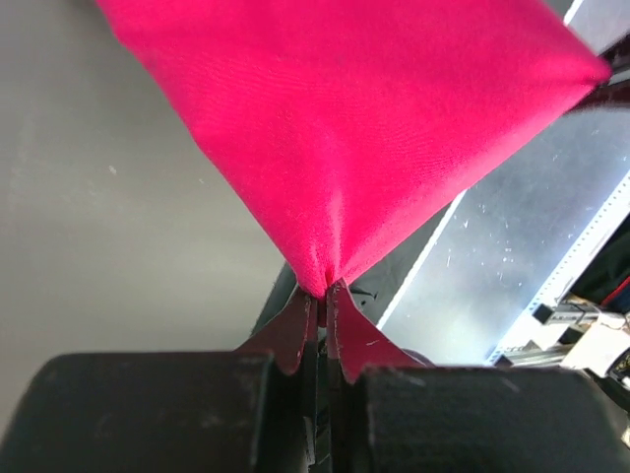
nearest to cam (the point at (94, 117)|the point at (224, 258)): The point at (94, 117).
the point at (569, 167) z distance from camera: 47 centimeters.
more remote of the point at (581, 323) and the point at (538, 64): The point at (581, 323).
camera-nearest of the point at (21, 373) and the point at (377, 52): The point at (377, 52).
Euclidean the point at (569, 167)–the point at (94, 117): 51 centimeters.
